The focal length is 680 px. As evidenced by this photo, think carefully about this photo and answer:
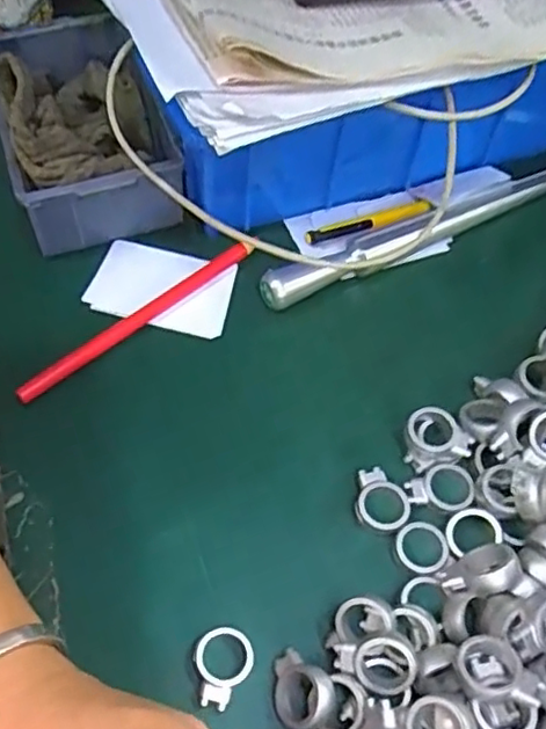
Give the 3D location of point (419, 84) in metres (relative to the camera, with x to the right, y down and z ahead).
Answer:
(0.071, -0.137, 0.355)

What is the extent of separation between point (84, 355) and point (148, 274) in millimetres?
74

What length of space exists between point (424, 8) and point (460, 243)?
131 mm

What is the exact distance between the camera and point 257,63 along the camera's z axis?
0.323 m

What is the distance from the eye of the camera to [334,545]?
33.0 cm

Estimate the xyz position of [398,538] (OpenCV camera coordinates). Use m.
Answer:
(0.061, 0.085, 0.328)

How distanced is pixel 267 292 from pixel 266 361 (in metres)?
0.040

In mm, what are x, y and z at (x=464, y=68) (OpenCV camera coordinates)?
(95, -147, 363)

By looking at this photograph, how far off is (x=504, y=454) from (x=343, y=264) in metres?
0.140

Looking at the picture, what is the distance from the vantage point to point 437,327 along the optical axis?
0.414m

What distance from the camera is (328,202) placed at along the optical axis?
0.444m

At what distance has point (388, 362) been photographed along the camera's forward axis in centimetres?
39.6

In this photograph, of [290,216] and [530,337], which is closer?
[530,337]

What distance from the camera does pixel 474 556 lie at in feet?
1.036

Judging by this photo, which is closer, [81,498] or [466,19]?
[81,498]

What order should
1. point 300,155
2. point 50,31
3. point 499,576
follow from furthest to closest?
point 50,31
point 300,155
point 499,576

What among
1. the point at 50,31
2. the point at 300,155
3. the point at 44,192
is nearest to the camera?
the point at 44,192

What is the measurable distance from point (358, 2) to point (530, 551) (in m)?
0.304

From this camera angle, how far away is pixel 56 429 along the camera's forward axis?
35.4 cm

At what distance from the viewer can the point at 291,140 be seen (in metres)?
0.398

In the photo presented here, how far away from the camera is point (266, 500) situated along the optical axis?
13.43 inches

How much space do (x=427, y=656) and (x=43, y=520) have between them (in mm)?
193

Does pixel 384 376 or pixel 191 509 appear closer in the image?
pixel 191 509
